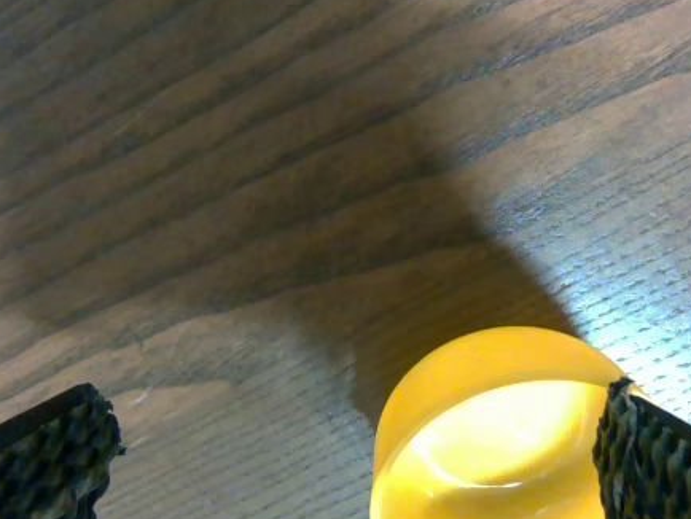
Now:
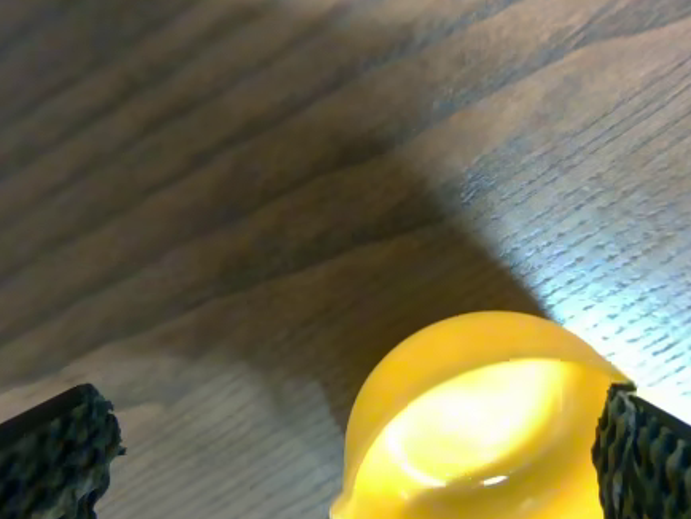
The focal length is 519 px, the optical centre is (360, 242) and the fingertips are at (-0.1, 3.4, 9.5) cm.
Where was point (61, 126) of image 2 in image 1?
[164, 118]
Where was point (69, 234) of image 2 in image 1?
[160, 219]
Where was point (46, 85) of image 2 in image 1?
[155, 78]
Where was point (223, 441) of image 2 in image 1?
[283, 422]
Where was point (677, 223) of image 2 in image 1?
out of view
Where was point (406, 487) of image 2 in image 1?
[432, 487]
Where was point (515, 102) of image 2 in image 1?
[591, 126]
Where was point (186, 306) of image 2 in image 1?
[263, 293]
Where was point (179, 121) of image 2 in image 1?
[272, 121]
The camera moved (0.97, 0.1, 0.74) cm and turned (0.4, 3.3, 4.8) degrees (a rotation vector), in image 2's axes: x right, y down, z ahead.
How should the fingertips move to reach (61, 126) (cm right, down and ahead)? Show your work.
Same point in image 1: (164, 118)
Lens distortion: small
Without the rotation = (164, 118) rotated by (-0.4, -3.3, -4.8) degrees = (120, 137)
Disparity in x = 120 - 61 = 59 px
Pixels from centre = 120 - 360 = -240 px
Depth = (focal length · move right - pixels from centre · move ahead) / disparity = (519 · 0.97 - (-240) · 0.74) / 59 = (503.43 - (-177.6)) / 59 = 681.03 / 59 = 11.5 cm
Right of the camera = (x - centre x) · depth / focal length = (61 - 360) · 11.5 / 519 = -6.6 cm
Down from the camera = (y - centre y) · depth / focal length = (126 - 242) · 11.5 / 519 = -2.6 cm
Offset = (right, down, depth) - fingertips = (-6.6, -2.6, 11.5) - (-0.1, 3.4, 9.5) = (-6.5, -6.0, 2.0) cm
Between the fingers? no
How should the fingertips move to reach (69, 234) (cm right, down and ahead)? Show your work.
Same point in image 1: (160, 219)
Lens distortion: small
Without the rotation = (160, 219) rotated by (-0.4, -3.3, -4.8) degrees = (124, 241)
Disparity in x = 124 - 69 = 55 px
Pixels from centre = 124 - 360 = -236 px
Depth = (focal length · move right - pixels from centre · move ahead) / disparity = (519 · 0.97 - (-236) · 0.74) / 55 = (503.43 - (-174.64)) / 55 = 678.07 / 55 = 12.3 cm
Right of the camera = (x - centre x) · depth / focal length = (69 - 360) · 12.3 / 519 = -6.9 cm
Down from the camera = (y - centre y) · depth / focal length = (234 - 242) · 12.3 / 519 = -0.2 cm
Offset = (right, down, depth) - fingertips = (-6.9, -0.2, 12.3) - (-0.1, 3.4, 9.5) = (-6.8, -3.6, 2.8) cm
Between the fingers? no
